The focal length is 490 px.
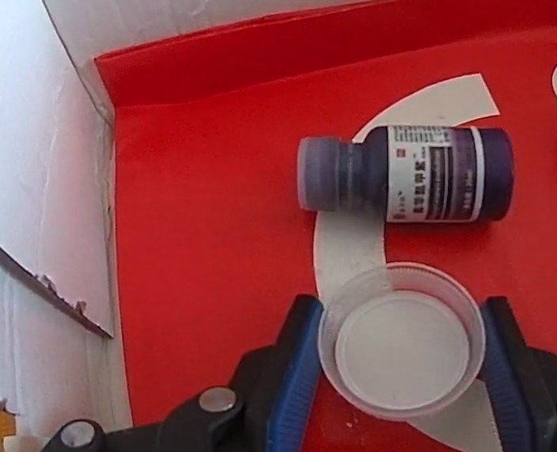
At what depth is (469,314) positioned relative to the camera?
0.119 meters

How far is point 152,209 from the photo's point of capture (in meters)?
0.155

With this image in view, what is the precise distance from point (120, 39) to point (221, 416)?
124 mm

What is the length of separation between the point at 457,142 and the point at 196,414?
89mm

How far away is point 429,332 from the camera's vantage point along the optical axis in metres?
0.121

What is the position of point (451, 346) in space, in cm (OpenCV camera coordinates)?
(4.4, 3.2, 11.9)

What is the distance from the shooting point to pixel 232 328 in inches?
5.25

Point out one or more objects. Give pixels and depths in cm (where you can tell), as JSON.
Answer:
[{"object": "round clear plastic dish", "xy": [400, 343]}, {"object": "purple bottle", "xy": [408, 173], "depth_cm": 11.6}, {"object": "cardboard box", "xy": [210, 241], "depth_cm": 14.7}]

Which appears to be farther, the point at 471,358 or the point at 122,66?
the point at 122,66

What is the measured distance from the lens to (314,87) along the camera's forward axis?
0.552 feet

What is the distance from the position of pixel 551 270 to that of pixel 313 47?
109 mm

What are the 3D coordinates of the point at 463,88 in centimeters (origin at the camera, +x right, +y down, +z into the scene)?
(6.6, -5.0, 16.1)

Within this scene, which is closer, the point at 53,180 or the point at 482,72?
the point at 53,180

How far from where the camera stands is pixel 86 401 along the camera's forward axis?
0.117 metres

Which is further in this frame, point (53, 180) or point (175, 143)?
point (175, 143)

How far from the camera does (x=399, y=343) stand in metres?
0.122

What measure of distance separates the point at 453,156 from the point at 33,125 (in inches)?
4.42

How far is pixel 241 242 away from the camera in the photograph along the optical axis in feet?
0.476
